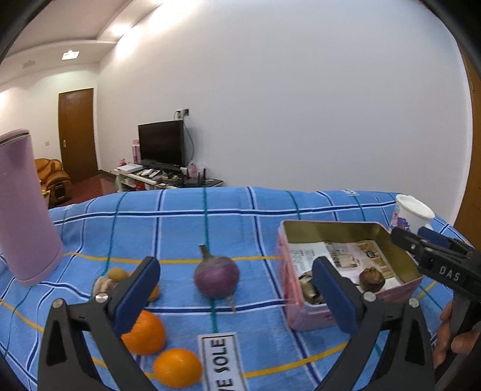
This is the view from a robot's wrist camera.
- For a 4.4 inches opening, is the purple round fruit at (216, 277) narrow enough? (Y/N)
= Y
- Please tell me the depth of the blue checked cloth at (186, 216) as seen from the camera. Answer in inches. Just the number.
= 11.1
